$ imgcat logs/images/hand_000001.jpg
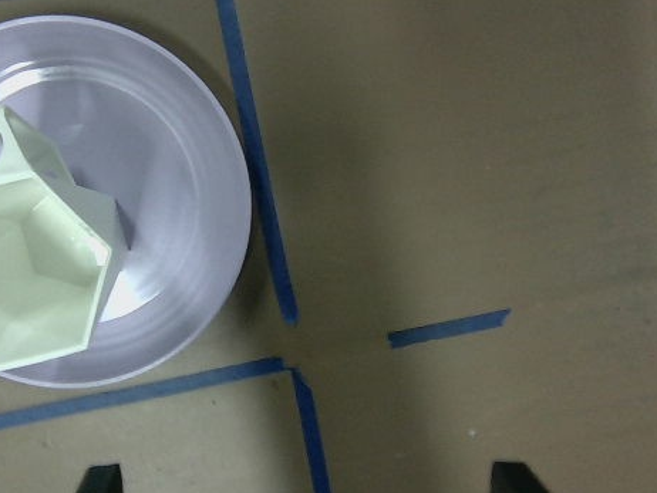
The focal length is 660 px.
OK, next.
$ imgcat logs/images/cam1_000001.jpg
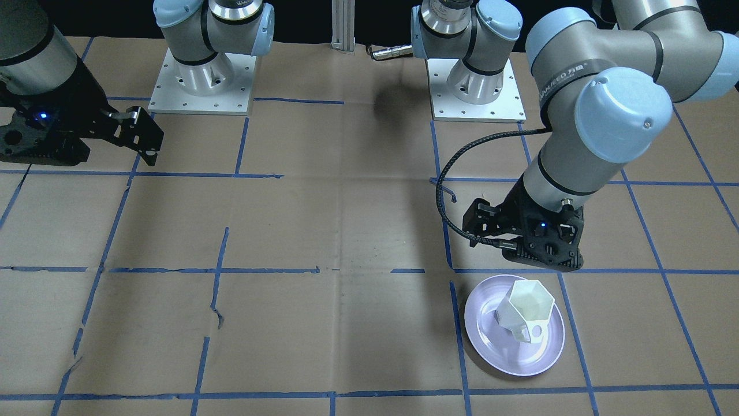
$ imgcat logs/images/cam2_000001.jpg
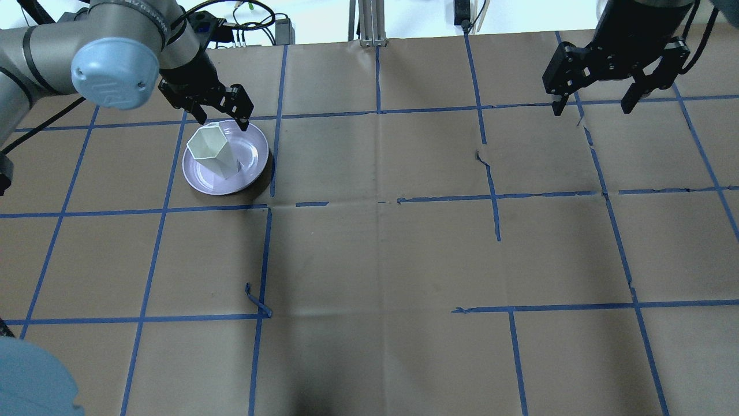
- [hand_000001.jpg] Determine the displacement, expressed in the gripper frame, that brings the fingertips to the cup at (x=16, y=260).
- For the jaws to reach the cup at (x=16, y=260), they need to travel 147 mm left, 24 mm up and 207 mm forward.
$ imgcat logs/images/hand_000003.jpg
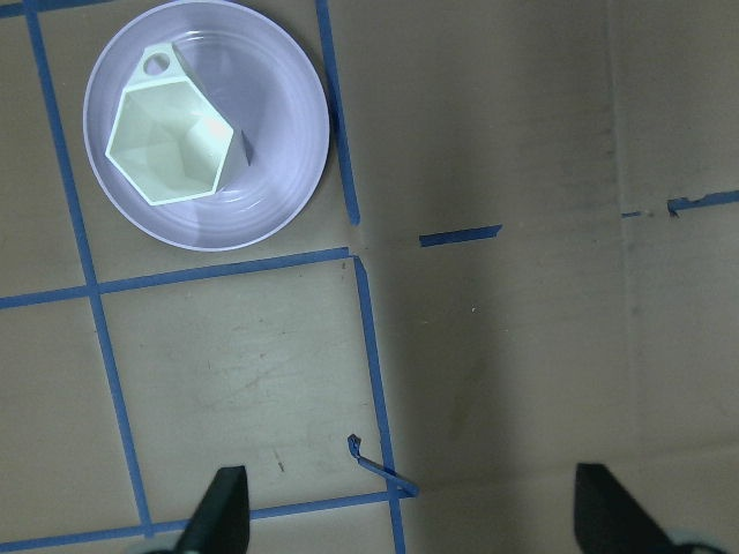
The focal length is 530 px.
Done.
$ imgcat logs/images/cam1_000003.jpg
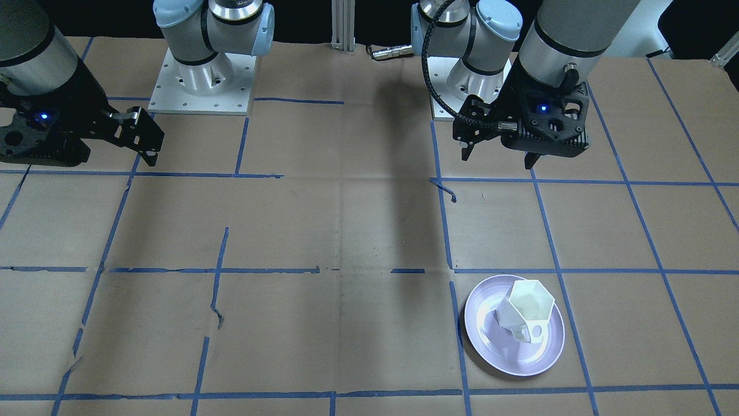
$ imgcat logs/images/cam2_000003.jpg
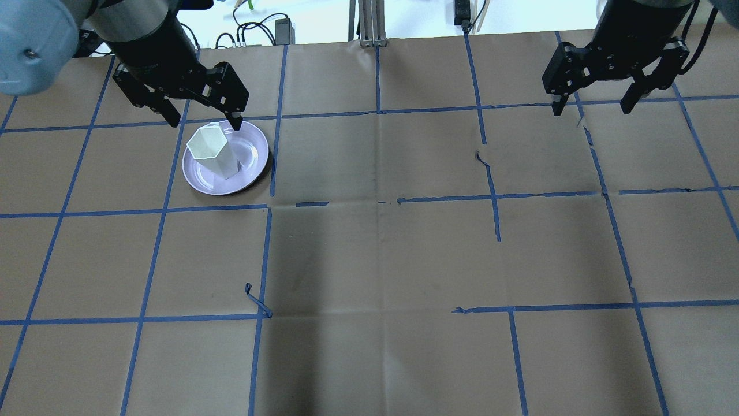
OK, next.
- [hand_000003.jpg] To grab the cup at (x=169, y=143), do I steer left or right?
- Measured against the claw, the cup at (x=169, y=143) lies left.
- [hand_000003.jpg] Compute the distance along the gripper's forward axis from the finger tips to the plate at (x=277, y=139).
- The forward offset of the plate at (x=277, y=139) from the gripper's fingertips along the approach axis is 314 mm.
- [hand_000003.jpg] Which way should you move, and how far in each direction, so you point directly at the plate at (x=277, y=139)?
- The planar move that aligns the end effector with the plate at (x=277, y=139) is 94 mm left and 145 mm up.
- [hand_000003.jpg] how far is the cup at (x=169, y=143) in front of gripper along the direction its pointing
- In the gripper's forward direction, the gap from the tips to the cup at (x=169, y=143) measures 295 mm.
